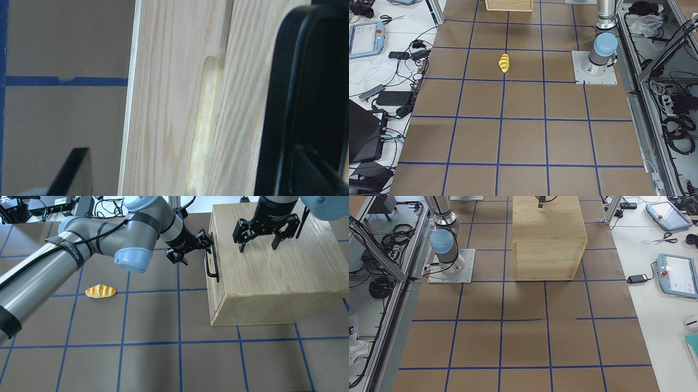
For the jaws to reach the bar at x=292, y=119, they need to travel 4.3 cm to the right, 2.3 cm up and 1.2 cm back.
